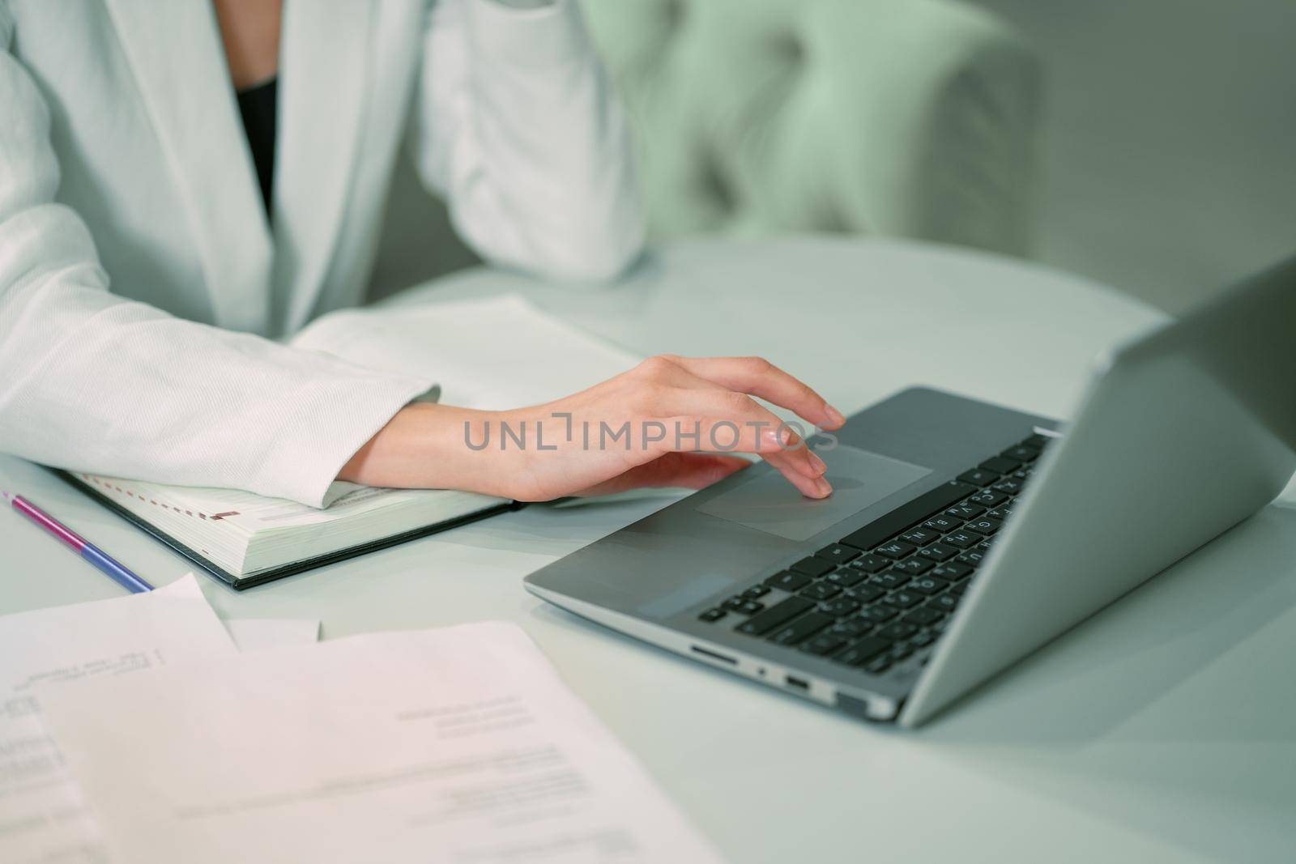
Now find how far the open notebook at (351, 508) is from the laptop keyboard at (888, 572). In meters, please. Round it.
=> 0.28 m
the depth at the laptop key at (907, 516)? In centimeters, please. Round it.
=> 94 cm
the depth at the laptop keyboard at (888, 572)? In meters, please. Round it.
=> 0.88 m
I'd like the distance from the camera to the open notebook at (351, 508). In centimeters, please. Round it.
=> 95 cm
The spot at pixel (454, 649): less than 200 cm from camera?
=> yes
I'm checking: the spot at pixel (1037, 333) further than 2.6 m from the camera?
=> no
